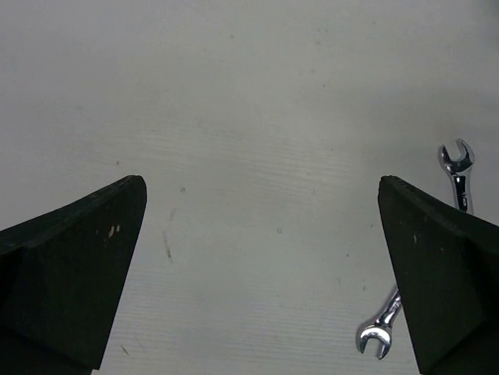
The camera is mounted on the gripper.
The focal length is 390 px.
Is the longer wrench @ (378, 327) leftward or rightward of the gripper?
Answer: Right.
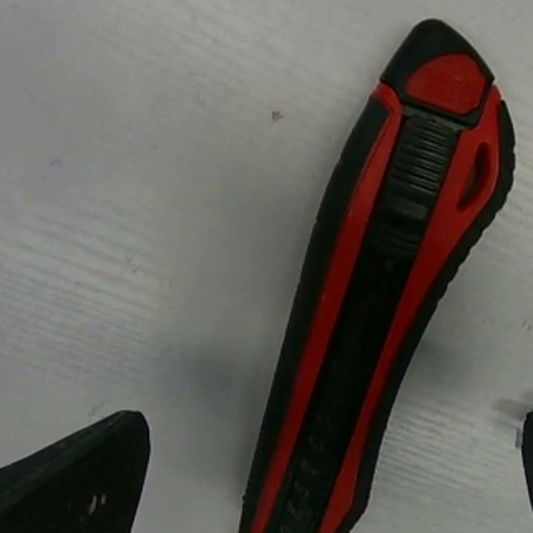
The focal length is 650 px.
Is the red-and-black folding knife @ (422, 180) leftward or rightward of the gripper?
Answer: Right.
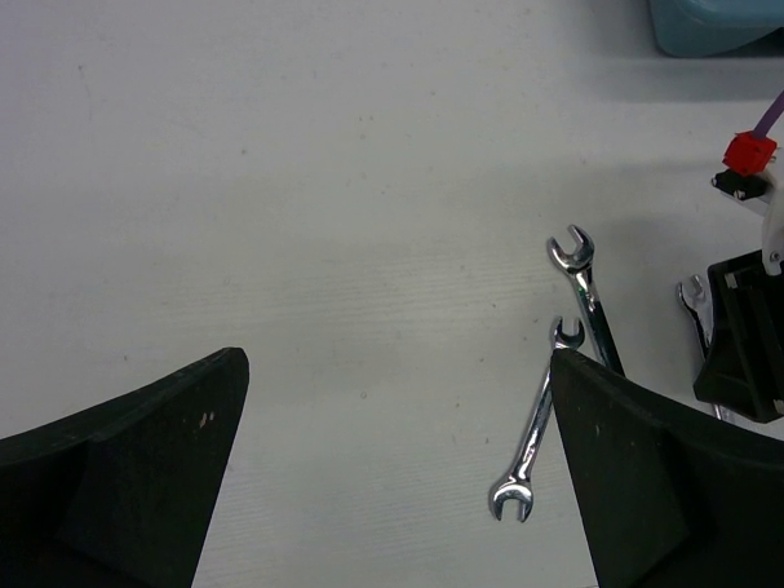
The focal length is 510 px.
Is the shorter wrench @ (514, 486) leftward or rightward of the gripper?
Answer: Right.
